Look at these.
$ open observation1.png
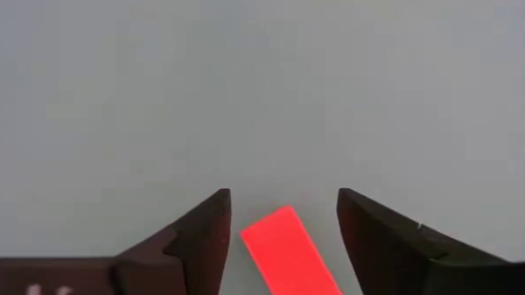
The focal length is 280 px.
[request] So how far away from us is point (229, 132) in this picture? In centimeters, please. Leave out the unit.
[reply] 16.7
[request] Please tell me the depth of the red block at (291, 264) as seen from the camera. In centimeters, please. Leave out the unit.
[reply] 13.1
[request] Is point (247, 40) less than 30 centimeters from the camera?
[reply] Yep.
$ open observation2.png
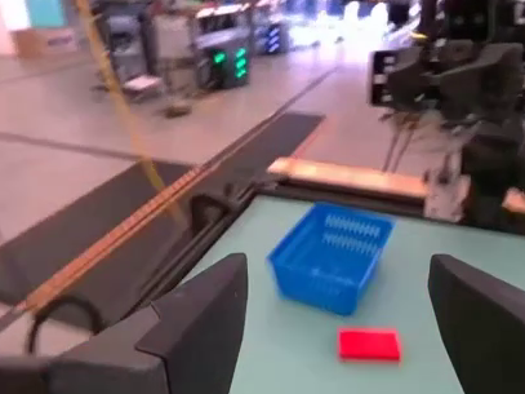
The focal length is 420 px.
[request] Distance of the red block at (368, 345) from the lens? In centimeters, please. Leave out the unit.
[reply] 40.6
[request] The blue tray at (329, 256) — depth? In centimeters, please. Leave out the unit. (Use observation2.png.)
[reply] 55.2
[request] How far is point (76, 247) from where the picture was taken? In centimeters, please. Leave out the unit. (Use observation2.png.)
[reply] 198.5
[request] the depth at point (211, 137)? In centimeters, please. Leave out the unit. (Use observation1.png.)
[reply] 16.5
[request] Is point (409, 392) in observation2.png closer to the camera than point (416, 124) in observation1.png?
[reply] Nope.
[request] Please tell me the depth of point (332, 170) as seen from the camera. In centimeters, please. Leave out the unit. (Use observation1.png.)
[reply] 16.7
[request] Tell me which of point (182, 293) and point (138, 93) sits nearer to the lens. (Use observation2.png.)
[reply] point (182, 293)
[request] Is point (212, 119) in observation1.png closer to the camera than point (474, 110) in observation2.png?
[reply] Yep.
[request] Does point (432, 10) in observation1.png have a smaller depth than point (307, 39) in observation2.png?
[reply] Yep.
